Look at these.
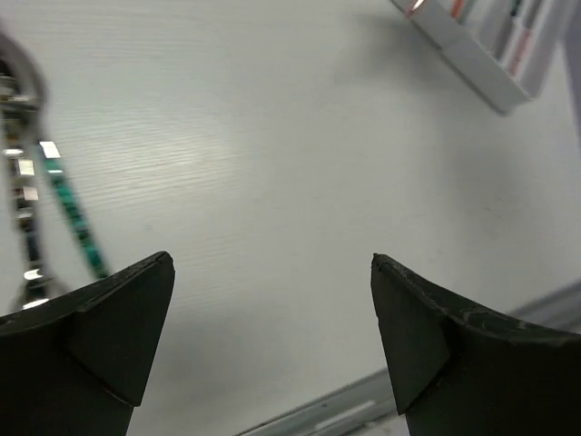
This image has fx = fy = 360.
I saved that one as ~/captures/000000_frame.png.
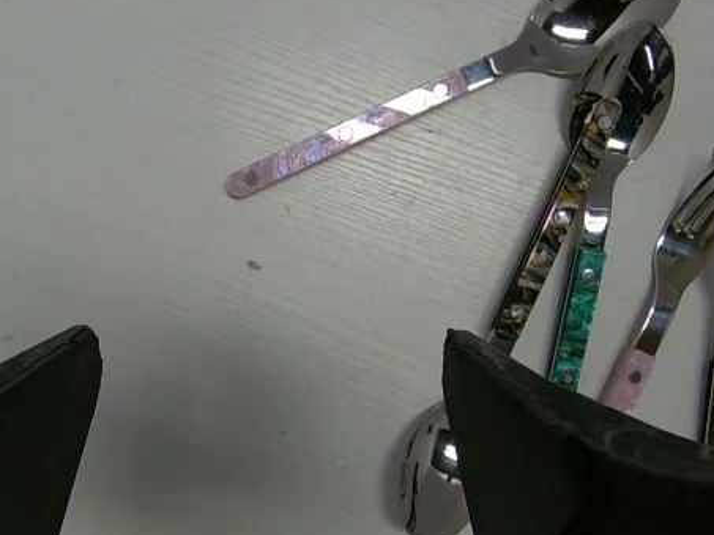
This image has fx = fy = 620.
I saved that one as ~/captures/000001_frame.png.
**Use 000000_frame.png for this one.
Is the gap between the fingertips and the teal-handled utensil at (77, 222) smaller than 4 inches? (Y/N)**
N

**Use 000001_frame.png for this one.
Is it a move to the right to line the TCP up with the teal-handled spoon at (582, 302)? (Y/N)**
Y

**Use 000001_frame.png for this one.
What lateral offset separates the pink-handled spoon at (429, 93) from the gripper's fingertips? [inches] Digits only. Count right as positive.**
2.6

